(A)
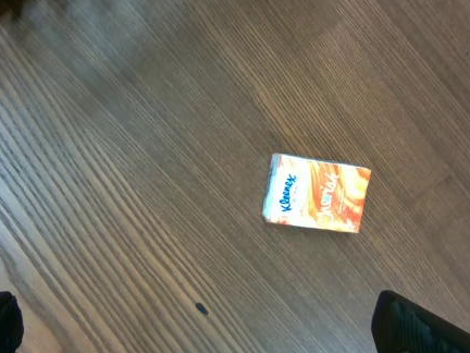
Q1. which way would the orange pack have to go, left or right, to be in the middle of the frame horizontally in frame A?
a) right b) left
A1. b

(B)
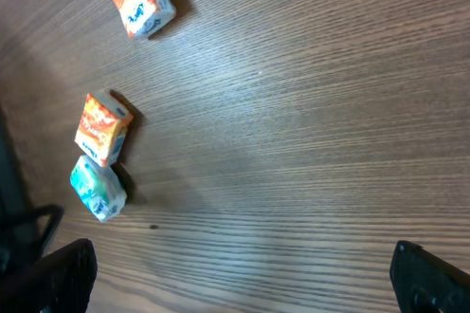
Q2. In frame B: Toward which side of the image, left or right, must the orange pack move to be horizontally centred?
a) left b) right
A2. b

